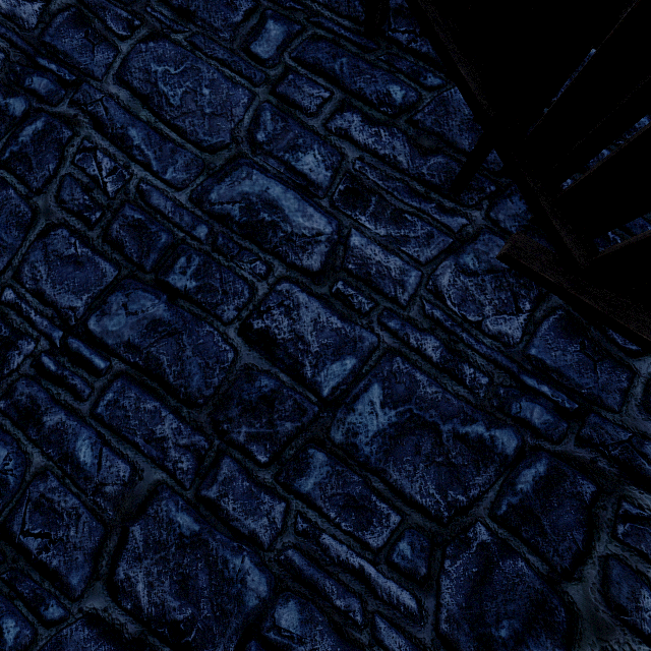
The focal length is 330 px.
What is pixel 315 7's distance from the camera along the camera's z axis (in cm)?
270

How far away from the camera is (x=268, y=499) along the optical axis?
228cm

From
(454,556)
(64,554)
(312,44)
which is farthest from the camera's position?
(312,44)

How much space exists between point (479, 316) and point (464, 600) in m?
1.89

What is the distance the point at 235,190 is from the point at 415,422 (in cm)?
221

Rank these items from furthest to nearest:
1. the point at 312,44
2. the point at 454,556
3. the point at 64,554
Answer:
1. the point at 312,44
2. the point at 64,554
3. the point at 454,556

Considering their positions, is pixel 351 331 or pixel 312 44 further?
pixel 312 44

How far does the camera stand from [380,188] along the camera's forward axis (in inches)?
98.0

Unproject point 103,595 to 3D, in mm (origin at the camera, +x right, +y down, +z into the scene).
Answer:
(-1550, 1883, 2270)

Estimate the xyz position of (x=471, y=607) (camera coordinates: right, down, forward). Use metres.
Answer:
(0.95, 1.84, 2.12)

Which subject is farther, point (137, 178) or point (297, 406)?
point (137, 178)

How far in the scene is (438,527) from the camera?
2197mm

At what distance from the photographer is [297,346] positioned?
7.84 feet

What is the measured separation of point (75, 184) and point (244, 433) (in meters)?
2.42

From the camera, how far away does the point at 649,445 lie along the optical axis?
204 cm

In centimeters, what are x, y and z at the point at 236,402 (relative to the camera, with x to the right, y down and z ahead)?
(-65, 56, 237)

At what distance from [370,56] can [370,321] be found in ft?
7.06

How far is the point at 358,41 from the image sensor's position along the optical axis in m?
2.64

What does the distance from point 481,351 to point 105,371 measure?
2.77m

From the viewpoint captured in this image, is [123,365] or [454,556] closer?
[454,556]

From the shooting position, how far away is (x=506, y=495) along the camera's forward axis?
86.4 inches

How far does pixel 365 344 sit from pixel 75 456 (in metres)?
2.28

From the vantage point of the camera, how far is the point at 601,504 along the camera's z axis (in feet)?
6.73
